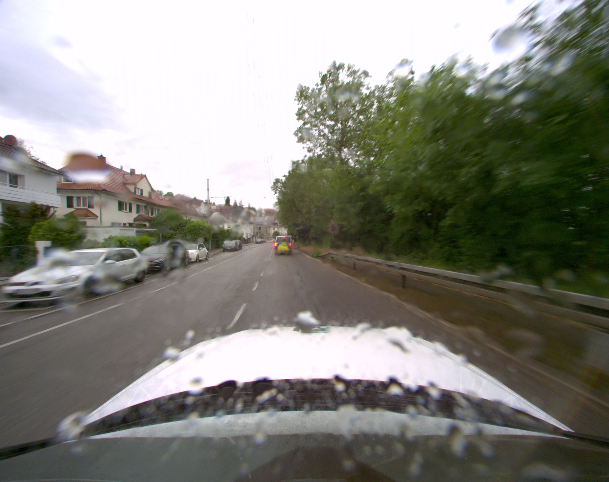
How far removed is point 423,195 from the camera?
9.62 metres

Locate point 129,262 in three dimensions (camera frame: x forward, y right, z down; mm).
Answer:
(8740, -6874, 864)

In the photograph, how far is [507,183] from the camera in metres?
4.57

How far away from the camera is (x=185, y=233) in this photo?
1282 inches

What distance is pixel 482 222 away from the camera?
317 inches

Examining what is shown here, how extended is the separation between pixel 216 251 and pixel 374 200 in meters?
24.0

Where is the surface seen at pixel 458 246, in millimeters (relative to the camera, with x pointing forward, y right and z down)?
(8883, 5819, 275)

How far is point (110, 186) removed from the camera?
93.8 ft

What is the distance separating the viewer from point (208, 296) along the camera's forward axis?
21.6 ft

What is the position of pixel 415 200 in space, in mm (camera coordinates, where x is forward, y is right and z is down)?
(9666, 4514, -1637)

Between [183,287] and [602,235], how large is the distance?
1317 centimetres

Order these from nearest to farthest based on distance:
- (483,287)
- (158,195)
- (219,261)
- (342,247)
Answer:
(483,287), (219,261), (342,247), (158,195)

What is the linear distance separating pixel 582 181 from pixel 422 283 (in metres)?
4.29

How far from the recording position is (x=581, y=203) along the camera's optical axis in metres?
5.01

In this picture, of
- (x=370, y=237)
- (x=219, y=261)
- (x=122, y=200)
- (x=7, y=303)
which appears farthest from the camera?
(x=122, y=200)

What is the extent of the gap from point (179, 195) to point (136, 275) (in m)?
52.0

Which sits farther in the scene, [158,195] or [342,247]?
[158,195]

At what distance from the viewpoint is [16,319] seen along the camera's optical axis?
5.18m

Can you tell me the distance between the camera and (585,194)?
4.75m

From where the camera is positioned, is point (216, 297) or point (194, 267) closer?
point (216, 297)

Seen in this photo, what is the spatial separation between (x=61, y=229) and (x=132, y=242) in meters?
5.26

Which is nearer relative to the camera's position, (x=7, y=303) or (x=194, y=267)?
(x=7, y=303)

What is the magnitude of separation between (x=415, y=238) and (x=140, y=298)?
11.2 m
